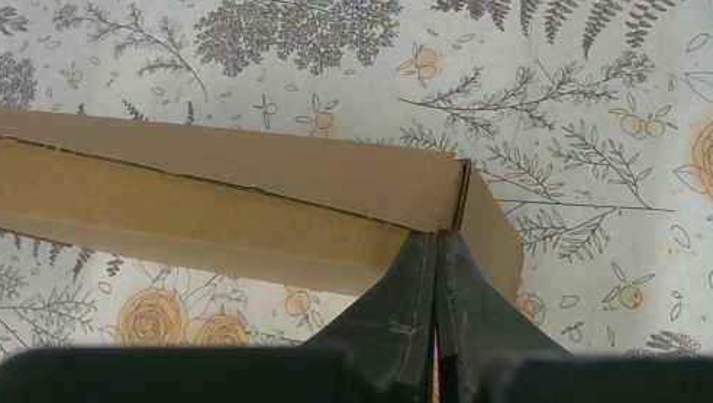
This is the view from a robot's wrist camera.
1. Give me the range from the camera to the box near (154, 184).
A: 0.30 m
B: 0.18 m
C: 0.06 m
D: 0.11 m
B: 0.18 m
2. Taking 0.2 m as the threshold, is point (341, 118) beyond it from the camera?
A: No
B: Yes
B: Yes
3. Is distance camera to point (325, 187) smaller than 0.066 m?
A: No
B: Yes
A: No
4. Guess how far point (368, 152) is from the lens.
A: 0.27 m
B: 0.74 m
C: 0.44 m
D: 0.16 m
D: 0.16 m
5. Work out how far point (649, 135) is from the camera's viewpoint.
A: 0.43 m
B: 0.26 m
B: 0.26 m
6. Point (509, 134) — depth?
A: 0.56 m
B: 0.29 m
B: 0.29 m
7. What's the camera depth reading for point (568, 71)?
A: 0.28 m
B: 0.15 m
A: 0.28 m
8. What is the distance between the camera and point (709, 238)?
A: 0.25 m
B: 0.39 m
A: 0.25 m
